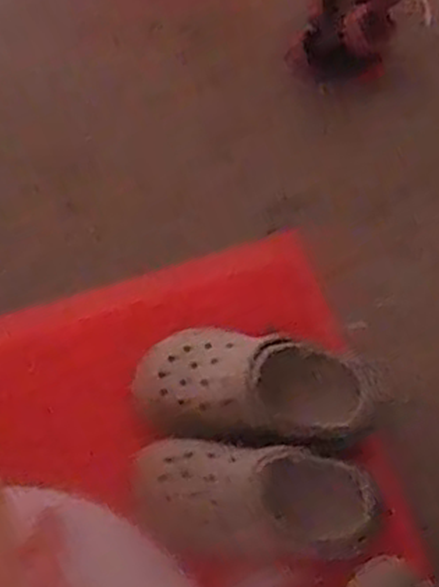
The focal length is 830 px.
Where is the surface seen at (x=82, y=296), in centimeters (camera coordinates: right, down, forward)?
(-11.4, 0.5, 71.2)

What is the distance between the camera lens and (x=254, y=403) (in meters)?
0.61

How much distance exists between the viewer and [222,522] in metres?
0.58

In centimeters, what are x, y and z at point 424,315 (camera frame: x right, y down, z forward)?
(17.5, 1.9, 70.9)

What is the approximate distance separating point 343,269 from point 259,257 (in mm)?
73

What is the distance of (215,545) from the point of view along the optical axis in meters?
0.59

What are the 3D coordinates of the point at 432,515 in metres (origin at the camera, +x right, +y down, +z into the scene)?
(0.170, 0.176, 0.636)

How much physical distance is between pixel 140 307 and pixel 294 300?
13.0 centimetres

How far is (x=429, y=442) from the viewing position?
2.163 feet

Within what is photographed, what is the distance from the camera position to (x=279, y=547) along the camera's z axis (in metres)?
0.59

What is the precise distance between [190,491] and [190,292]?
187 mm

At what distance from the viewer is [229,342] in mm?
640

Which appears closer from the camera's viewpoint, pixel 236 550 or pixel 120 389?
pixel 236 550

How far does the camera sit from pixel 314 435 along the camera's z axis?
612 millimetres

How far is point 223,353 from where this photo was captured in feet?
2.08

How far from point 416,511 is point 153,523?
0.694 feet

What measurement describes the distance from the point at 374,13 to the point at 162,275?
0.28 m

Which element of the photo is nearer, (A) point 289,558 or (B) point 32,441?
(A) point 289,558

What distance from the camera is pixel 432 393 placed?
2.209 ft

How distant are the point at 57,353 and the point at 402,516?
0.31 metres
